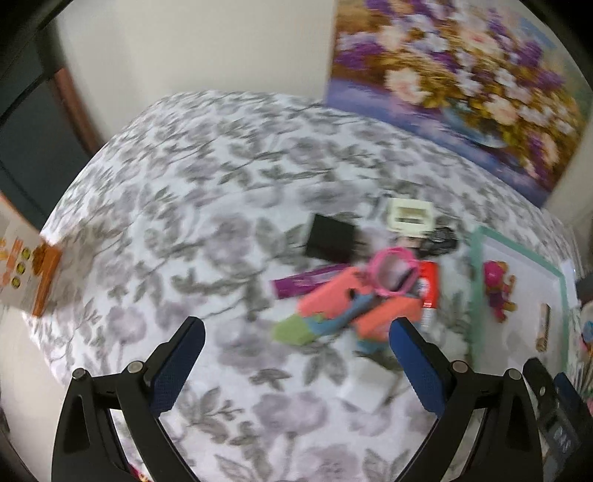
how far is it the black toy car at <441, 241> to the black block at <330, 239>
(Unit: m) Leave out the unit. 0.137
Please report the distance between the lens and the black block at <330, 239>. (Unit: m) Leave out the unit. 0.226
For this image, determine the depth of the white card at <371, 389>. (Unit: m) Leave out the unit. 0.184
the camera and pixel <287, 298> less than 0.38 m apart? Yes.
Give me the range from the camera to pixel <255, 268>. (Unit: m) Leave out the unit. 0.239
